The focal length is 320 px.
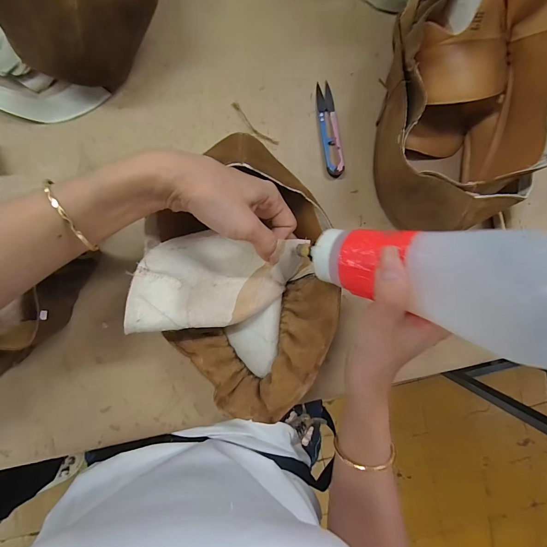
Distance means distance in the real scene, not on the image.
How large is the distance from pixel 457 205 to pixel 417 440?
1184mm

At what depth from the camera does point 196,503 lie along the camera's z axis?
210 millimetres

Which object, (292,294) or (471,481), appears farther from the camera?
(471,481)

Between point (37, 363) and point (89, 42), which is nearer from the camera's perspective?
point (89, 42)

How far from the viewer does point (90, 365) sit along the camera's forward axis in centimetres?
32.3

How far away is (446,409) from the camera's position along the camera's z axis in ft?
3.849

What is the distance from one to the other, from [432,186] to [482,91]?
0.111 m

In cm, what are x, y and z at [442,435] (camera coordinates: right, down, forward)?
(62.0, 59.6, 117.5)

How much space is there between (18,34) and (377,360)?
14.80 inches

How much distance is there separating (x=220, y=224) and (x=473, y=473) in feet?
4.782

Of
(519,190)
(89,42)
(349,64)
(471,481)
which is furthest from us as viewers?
(471,481)

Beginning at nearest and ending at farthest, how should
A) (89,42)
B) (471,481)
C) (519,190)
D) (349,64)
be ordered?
(89,42) → (519,190) → (349,64) → (471,481)

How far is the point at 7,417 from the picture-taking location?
1.033 feet

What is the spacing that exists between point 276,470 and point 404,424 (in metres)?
1.055

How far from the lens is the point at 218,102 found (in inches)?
13.14

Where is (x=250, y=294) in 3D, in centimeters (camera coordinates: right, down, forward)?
(-2.1, 1.9, 28.9)

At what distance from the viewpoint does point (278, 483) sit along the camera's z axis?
306 mm

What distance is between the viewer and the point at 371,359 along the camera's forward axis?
0.237 meters

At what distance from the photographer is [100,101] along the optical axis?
31.6 centimetres

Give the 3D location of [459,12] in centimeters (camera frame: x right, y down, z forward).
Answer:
(14.4, -20.3, 24.8)

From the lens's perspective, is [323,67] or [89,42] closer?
[89,42]

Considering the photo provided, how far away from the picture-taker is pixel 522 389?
114.7 centimetres

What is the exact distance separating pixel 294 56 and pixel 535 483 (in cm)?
171.3
